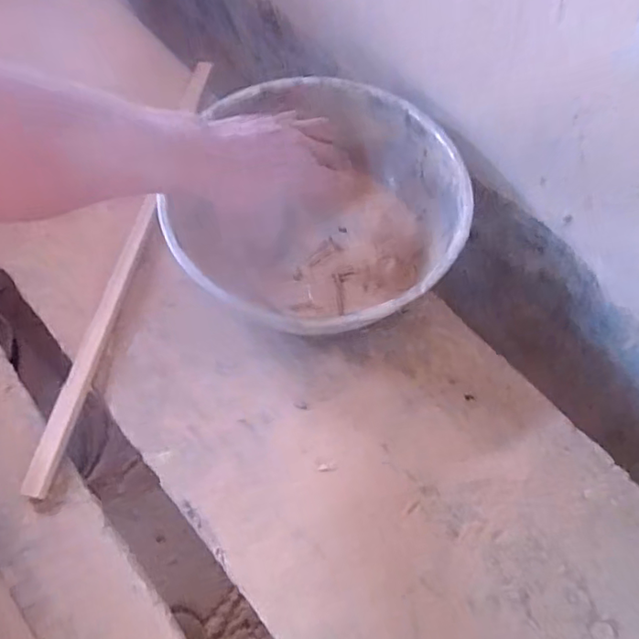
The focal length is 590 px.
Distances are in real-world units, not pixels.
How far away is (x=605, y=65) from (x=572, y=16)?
4.1 cm

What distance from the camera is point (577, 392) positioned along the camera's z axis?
668mm

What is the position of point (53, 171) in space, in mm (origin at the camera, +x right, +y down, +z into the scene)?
(-159, -88, 350)

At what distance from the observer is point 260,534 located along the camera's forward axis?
1.549 feet

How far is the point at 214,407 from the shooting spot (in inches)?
20.47

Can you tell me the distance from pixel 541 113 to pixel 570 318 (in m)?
0.22

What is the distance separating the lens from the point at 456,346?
0.55 metres

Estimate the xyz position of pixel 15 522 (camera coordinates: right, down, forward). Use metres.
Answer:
(-0.244, 0.162, 0.470)

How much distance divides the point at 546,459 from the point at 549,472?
1.1 cm

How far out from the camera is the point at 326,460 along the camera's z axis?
19.69 inches

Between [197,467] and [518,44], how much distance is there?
1.427ft

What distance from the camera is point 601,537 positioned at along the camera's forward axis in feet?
1.55

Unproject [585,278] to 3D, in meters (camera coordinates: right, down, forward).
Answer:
(0.250, -0.038, 0.552)

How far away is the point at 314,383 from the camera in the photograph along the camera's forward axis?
0.53 m

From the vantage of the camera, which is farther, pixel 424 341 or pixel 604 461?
pixel 424 341

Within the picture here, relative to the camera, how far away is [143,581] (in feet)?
1.50

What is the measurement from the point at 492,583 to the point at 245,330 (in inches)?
11.70

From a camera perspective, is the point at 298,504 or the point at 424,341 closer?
the point at 298,504

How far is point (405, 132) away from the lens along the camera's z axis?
58.9cm

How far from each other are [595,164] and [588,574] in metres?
0.32

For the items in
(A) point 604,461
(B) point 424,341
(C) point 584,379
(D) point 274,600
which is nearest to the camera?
(D) point 274,600

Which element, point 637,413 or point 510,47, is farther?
point 637,413

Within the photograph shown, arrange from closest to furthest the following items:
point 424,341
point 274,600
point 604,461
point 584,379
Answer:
point 274,600 < point 604,461 < point 424,341 < point 584,379
